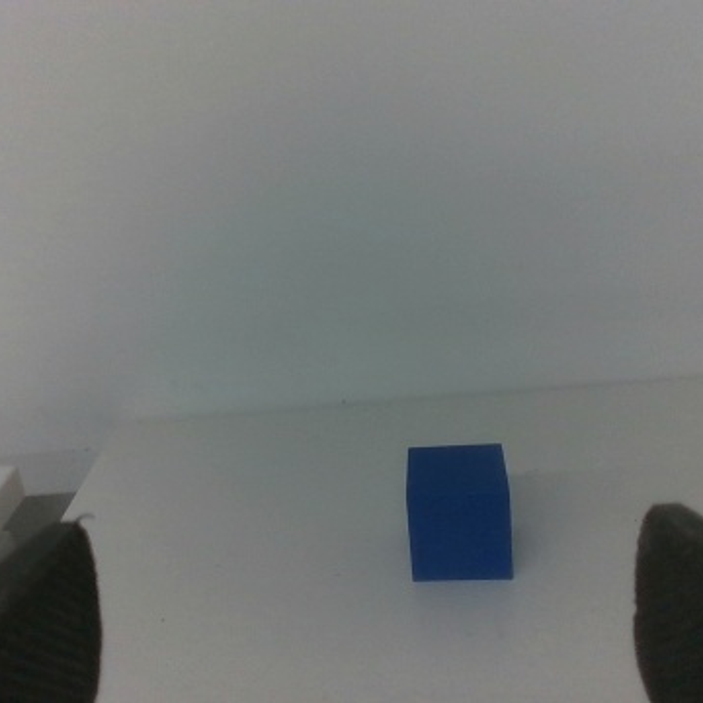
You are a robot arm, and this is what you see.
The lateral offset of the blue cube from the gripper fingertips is 2 inches right.
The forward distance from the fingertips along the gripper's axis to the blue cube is 12 inches.
